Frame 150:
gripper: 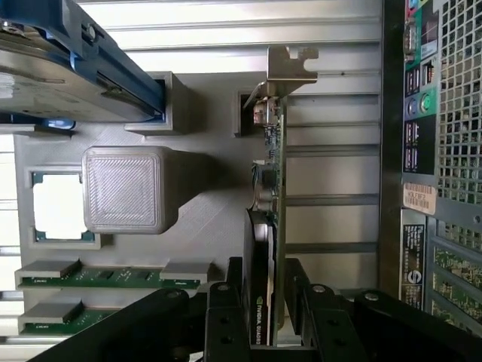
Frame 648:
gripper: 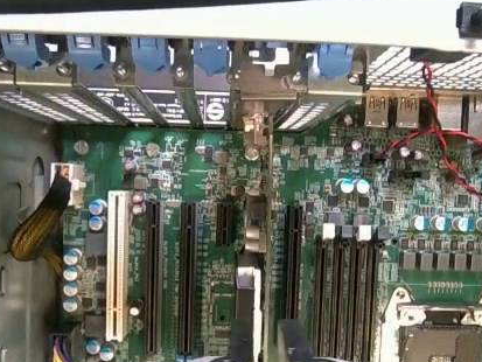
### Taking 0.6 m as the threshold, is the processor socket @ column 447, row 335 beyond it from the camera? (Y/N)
N

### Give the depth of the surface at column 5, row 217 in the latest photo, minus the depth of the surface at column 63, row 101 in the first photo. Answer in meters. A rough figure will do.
0.05 m

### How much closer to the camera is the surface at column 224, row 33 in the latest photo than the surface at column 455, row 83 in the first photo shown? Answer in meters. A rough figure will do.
0.04 m

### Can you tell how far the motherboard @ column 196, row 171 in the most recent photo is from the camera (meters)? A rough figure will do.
0.27 m

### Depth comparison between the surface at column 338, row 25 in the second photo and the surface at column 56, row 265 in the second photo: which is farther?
the surface at column 56, row 265 in the second photo

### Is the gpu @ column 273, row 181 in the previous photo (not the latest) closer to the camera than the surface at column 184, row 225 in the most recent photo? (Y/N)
Y

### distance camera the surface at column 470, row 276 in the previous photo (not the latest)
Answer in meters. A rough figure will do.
0.18 m

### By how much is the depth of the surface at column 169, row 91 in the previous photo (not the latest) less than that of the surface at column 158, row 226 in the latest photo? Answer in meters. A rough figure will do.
0.07 m

